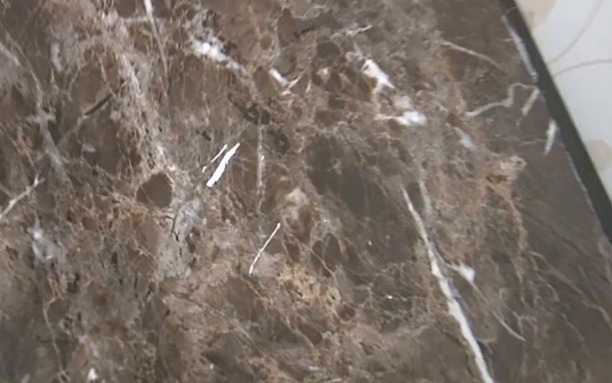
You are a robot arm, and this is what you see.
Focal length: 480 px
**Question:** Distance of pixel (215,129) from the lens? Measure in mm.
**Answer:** about 232 mm

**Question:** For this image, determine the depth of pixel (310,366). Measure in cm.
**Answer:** about 21.5 cm

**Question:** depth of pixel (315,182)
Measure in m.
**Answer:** about 0.243 m

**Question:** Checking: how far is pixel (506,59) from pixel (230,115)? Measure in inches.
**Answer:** about 6.6 in

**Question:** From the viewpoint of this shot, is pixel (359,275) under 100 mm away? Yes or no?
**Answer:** no

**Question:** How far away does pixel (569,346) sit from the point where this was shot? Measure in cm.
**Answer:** about 26.7 cm

